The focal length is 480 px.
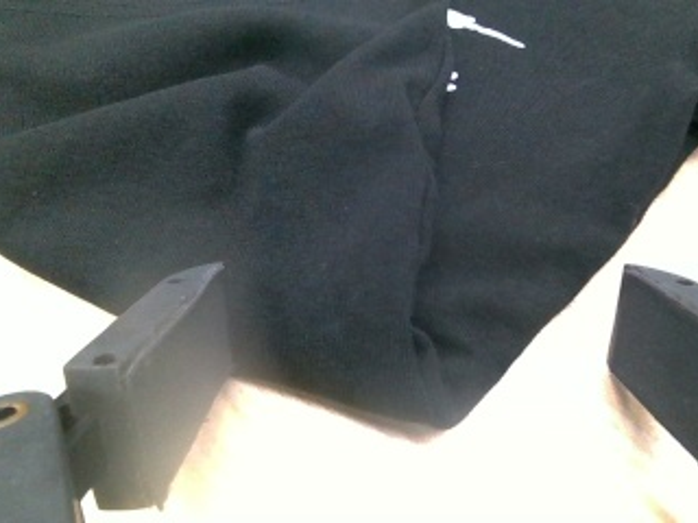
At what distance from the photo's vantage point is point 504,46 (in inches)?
5.72

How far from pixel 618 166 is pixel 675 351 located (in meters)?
0.063

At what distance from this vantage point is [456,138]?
128 mm

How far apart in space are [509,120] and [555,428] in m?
0.082

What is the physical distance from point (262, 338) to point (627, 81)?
0.406ft

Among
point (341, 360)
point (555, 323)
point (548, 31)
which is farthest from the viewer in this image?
point (548, 31)

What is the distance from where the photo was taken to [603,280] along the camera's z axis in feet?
0.351

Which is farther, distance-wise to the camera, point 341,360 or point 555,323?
point 555,323

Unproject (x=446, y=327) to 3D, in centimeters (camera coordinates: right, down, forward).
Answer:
(2.1, 1.4, 10.1)

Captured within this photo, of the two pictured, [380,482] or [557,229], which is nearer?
[380,482]

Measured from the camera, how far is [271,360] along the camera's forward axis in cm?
8.6

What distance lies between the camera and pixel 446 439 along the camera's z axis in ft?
0.305

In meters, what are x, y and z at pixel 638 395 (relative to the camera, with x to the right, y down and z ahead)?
(0.052, 0.024, 0.081)

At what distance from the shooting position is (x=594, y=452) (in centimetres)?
8.9

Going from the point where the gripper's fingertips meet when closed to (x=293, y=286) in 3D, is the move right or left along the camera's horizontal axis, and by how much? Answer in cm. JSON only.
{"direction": "left", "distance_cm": 2.6}

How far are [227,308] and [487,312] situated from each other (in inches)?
2.13

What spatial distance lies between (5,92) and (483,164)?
121mm

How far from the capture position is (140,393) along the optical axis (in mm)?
62

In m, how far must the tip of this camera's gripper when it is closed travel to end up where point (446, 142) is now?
0.043

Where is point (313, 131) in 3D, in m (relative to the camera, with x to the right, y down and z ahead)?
(-0.007, -0.027, 0.100)

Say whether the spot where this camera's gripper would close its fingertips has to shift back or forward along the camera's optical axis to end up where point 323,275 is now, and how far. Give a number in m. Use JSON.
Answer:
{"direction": "back", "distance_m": 0.025}

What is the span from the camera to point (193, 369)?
0.246ft

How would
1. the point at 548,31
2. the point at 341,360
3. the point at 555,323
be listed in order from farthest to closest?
the point at 548,31 > the point at 555,323 > the point at 341,360

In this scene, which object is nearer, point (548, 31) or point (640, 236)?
point (640, 236)

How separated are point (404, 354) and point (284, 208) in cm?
3.8

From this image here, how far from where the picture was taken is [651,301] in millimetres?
74

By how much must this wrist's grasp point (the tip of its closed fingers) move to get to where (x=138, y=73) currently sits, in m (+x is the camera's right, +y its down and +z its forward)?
(-0.072, -0.057, 0.019)
